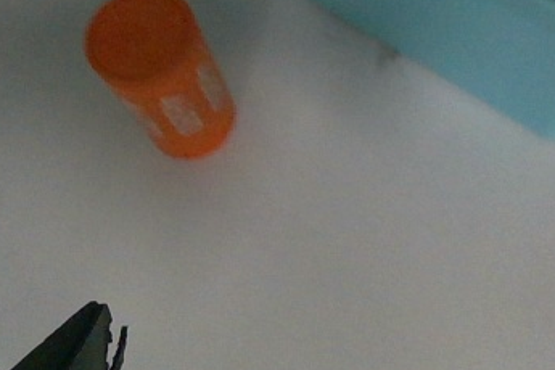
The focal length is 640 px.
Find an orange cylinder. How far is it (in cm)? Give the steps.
Pixel: (147, 47)
Opposite edges: (127, 104), (203, 42)
Span in pixels = sqrt((203 - 127)^2 + (104 - 42)^2) = 98 px
Physical span: about 3.9 cm
Distance = focal length * physical span / span in pixels = 640 * 3.9 / 98 = 25.5 cm
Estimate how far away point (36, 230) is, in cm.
30.9
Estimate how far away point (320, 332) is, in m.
0.282
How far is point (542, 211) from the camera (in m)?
0.292
